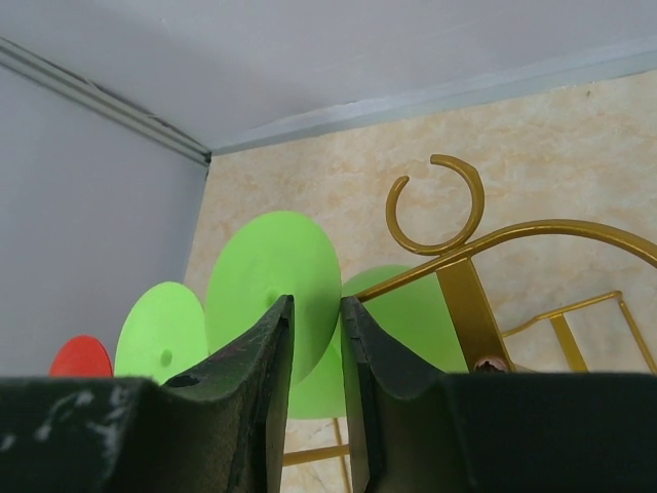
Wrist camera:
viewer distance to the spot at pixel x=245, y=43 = 20.9 inches
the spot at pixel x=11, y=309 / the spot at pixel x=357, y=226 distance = 21.3 inches
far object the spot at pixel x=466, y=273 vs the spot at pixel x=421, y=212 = The spot at pixel x=421, y=212
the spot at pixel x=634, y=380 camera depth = 1.4 inches
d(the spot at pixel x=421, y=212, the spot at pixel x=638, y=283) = 9.2 inches
